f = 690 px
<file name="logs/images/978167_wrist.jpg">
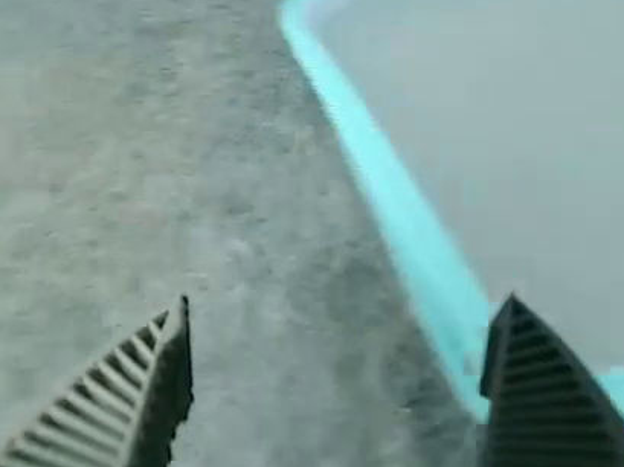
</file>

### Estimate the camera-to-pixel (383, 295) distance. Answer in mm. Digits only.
225

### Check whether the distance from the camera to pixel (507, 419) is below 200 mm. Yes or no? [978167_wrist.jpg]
Yes

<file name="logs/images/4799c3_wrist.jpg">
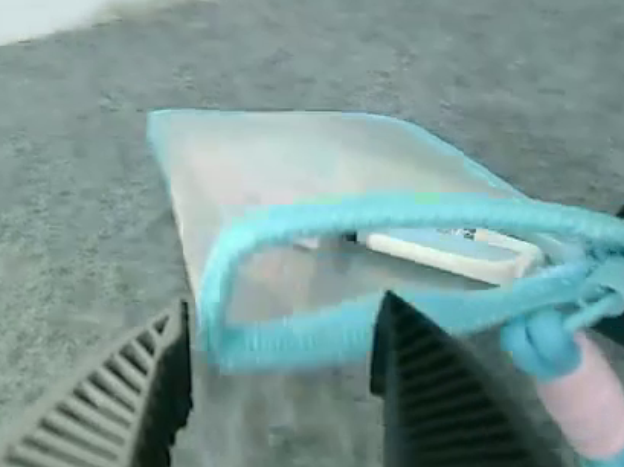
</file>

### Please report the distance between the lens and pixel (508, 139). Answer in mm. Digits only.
263

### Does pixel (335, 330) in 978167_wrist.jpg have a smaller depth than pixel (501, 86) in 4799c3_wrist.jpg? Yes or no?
Yes

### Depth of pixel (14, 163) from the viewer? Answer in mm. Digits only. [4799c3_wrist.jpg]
280

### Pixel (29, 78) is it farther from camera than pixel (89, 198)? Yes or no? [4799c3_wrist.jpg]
Yes

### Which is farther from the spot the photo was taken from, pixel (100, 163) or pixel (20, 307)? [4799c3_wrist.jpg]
pixel (100, 163)

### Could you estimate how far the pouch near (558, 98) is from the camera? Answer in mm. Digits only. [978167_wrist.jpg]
237

